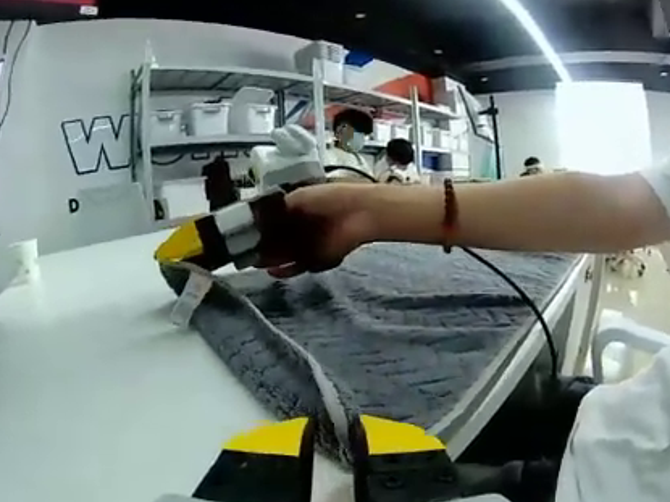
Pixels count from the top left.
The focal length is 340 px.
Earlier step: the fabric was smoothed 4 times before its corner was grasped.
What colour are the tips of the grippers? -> The tips of the grippers are yellow.
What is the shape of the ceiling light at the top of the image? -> A long, narrow strip
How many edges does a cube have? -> Twelve edges
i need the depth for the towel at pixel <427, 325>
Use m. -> 0.27
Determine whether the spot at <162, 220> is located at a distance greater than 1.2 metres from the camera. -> yes
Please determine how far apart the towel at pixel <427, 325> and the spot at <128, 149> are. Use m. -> 2.89
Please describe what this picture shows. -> A person at a white table uses hand-held grippers with yellow tips to handle a piece of grey fabric, while other people and storage shelves are visible in the background.
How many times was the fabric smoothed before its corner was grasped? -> The fabric was smoothed 4 times.
